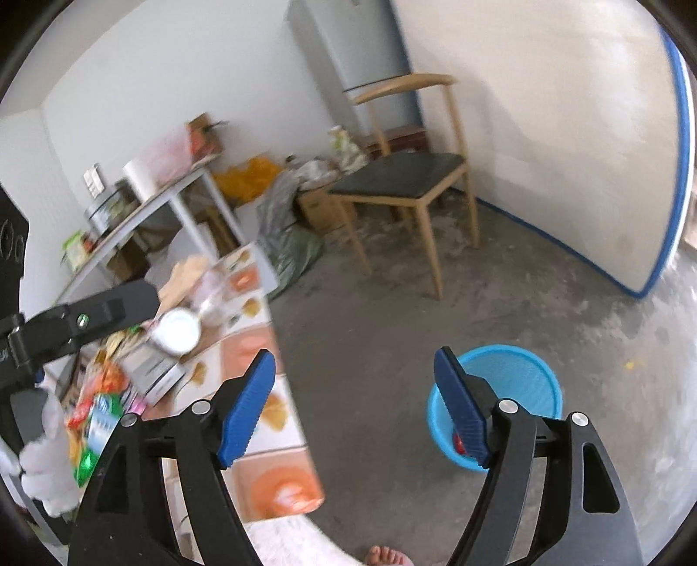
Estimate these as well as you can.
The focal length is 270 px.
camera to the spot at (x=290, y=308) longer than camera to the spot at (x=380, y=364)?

yes

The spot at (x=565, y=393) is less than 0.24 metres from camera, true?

no

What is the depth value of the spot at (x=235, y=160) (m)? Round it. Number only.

1.82

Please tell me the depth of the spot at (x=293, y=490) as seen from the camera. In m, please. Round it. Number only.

0.18

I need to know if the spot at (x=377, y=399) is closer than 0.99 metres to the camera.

yes

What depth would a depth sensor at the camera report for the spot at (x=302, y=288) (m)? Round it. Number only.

1.24

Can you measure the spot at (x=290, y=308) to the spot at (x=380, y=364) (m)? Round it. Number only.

0.54

